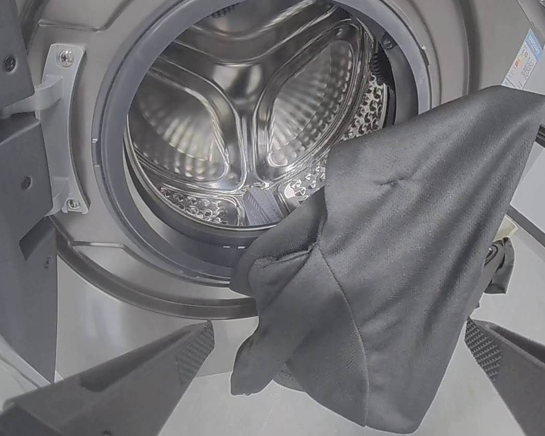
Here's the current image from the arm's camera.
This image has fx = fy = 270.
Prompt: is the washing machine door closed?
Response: no, it's open

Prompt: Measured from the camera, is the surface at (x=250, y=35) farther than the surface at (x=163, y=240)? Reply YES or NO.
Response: YES

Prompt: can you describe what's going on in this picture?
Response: a front-loading washing machine stands open, showing its shiny metal drum. a dark grey piece of fabric hangs in front of the opening, partly covering it. two gripper fingers with textured pads reach in from the bottom corners.

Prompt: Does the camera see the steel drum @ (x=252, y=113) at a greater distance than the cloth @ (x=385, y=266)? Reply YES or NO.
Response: YES

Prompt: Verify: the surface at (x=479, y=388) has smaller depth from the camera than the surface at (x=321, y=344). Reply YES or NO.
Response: NO

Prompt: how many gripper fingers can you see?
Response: two

